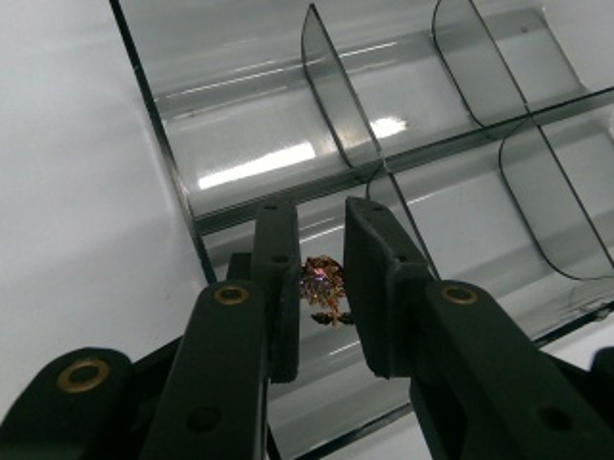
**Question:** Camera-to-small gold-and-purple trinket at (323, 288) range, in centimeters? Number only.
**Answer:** 10.1

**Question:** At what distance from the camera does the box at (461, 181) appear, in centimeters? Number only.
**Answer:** 15.9

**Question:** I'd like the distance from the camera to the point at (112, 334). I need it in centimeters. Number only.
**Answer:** 12.2

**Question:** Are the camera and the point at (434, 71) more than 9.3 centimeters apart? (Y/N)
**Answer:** Y

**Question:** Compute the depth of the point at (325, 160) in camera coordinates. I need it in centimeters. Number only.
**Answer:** 15.0

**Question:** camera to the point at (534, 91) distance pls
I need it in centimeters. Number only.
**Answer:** 17.9

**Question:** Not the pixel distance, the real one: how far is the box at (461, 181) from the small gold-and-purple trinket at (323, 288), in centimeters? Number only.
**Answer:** 8.6

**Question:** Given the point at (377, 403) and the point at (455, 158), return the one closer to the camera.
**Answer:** point at (377, 403)

